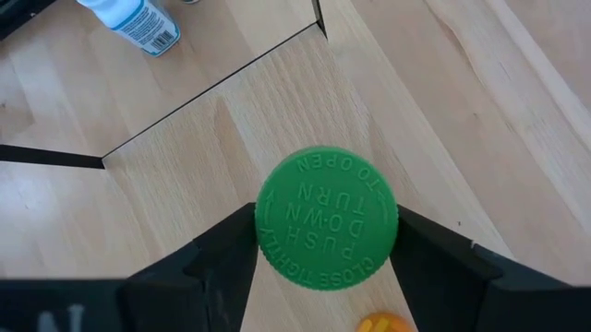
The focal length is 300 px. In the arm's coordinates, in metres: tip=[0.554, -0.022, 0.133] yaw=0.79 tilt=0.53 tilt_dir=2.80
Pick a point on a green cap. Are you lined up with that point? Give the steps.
Green cap: pixel (325, 219)
Where the gripper would land: (325, 216)
Gap right in the picture ≈ 0.003 m
Gap up in the picture ≈ 0.000 m
Picture right, in the arm's axes = (cos(yaw), sin(yaw)) = (cos(0.79), sin(0.79)) = (0.704, 0.710)
Picture up, in the arm's axes = (-sin(yaw), cos(yaw)) = (-0.710, 0.704)
Move = gap right * picture right + gap up * picture up = 0.003 * (0.704, 0.710) + 0.000 * (-0.710, 0.704) = (0.002, 0.002) m
New position = tip + move = (0.554, -0.022) + (0.002, 0.002) = (0.556, -0.020) m
Length of the move = sqrt(0.002^2 + 0.002^2) = 0.003 m
Lined up (within 0.02 m)? 0.003 < 0.02, so yes
